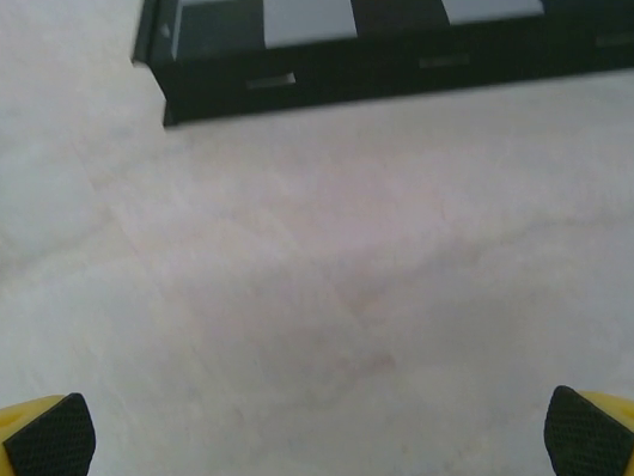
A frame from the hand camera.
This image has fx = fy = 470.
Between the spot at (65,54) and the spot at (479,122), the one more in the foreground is the spot at (479,122).
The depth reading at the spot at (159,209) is eight inches.
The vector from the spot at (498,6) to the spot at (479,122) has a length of two inches.
